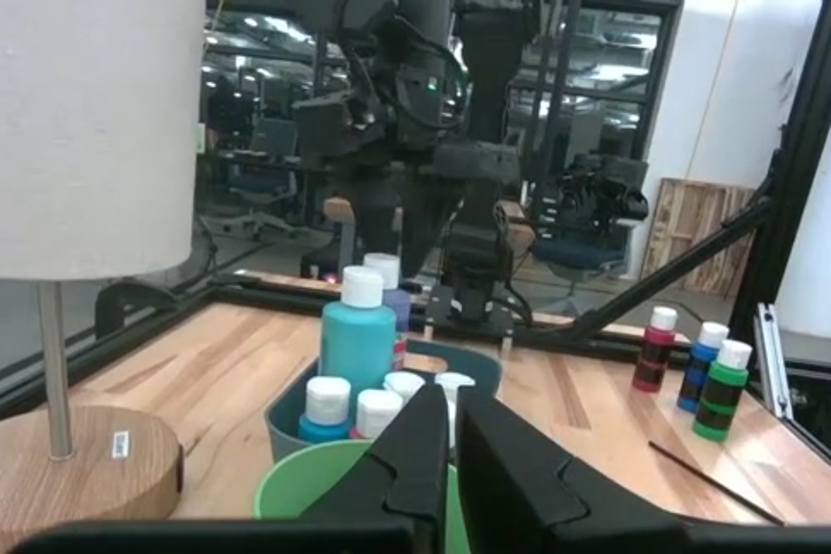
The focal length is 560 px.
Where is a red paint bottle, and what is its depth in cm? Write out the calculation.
Pixel: (657, 344)
Edge pixels: (646, 390), (666, 308)
Size in pixels = sqrt((666 - 646)^2 + (390 - 308)^2) = 84 px
Physical size ≈ 10.2 cm
Depth = focal length * physical size / size in pixels = 560 * 10.2 / 84 = 68.0 cm
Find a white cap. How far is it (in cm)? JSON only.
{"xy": [361, 291], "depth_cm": 36.5}
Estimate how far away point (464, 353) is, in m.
0.502
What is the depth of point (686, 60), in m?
3.448
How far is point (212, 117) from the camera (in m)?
4.184
